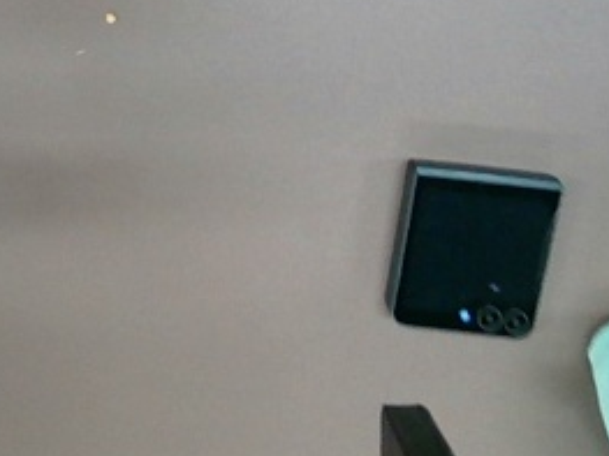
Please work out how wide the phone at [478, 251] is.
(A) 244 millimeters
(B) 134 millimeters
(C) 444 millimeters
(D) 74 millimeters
D
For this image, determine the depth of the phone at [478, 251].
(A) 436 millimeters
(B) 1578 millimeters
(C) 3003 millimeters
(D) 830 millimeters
A
